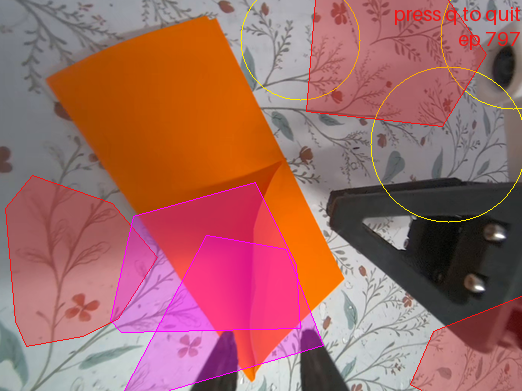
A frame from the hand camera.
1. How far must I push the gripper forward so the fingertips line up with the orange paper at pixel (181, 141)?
9.0 cm more.
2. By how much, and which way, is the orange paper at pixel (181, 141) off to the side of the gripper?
5.2 cm left, roughly.
